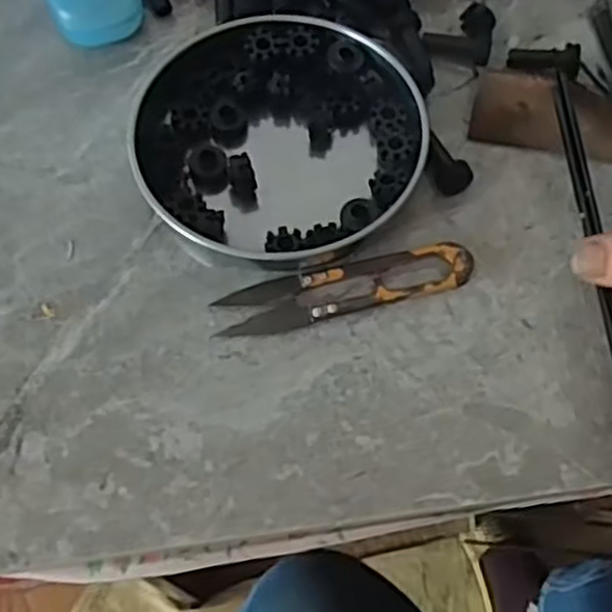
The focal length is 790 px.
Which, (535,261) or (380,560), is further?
(380,560)

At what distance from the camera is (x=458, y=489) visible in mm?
332

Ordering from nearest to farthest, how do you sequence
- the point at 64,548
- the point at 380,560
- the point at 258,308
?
the point at 64,548 → the point at 258,308 → the point at 380,560

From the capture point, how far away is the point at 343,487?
333 mm

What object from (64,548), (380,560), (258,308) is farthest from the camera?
(380,560)

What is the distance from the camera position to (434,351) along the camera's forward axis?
0.356 metres

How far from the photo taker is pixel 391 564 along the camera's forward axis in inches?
41.92

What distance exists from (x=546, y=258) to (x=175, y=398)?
183 millimetres

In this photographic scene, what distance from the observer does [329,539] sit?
33.7 centimetres

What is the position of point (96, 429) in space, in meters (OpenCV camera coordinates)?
(-0.087, 0.051, 0.346)

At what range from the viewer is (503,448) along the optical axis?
1.109 feet

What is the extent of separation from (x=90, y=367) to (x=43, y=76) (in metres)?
0.172

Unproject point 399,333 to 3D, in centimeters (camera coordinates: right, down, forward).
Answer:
(4.3, 1.2, 36.0)

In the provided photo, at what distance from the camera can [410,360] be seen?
0.354 m

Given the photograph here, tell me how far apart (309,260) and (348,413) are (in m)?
0.073

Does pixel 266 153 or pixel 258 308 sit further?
pixel 266 153

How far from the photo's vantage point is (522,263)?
0.373m

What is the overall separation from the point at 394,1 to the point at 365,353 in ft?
0.673

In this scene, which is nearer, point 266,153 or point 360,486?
point 360,486

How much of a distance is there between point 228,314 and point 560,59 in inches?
8.79

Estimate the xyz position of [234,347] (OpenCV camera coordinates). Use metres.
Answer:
(-0.031, 0.018, 0.359)

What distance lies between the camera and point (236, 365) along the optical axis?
355mm

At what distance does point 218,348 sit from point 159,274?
0.156ft
